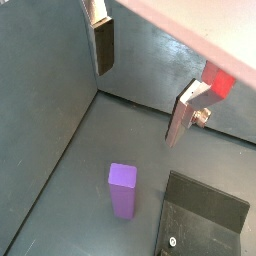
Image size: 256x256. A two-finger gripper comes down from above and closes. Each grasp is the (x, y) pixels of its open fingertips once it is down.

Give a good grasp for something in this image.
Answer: [[97, 205], [145, 171]]

